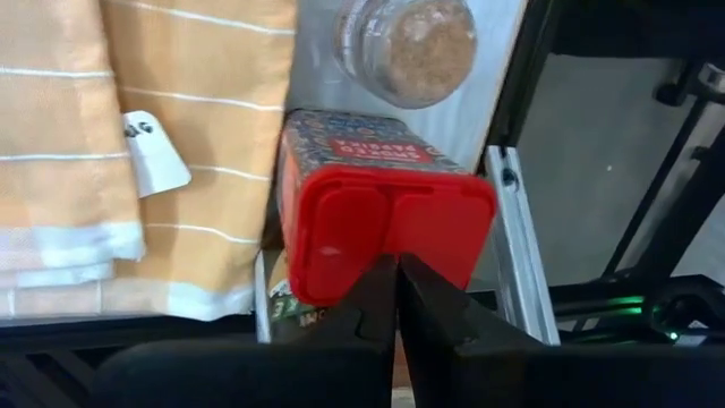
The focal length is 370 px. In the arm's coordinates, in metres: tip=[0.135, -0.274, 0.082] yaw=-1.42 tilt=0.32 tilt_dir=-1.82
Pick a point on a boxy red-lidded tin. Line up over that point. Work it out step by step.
Boxy red-lidded tin: pixel (380, 221)
Where the gripper would land: (336, 174)
Gap right in the picture ≈ -0.004 m
Gap up in the picture ≈ 0.014 m (as if seen from straight overhead; perspective puts the point's pixel below the landing spot)
Picture right, in the arm's axes = (cos(yaw), sin(yaw)) = (cos(-1.42), sin(-1.42)) = (0.150, -0.989)
Picture up, in the arm's axes = (-sin(yaw), cos(yaw)) = (0.989, 0.150)
Move = gap right * picture right + gap up * picture up = -0.004 * (0.150, -0.989) + 0.014 * (0.989, 0.150) = (0.013, 0.006) m
New position = tip + move = (0.135, -0.274) + (0.013, 0.006) = (0.148, -0.268) m
Length of the move = sqrt(0.013^2 + 0.006^2) = 0.014 m
Lined up before the move (within 0.02 m)? 0.014 < 0.02, so yes
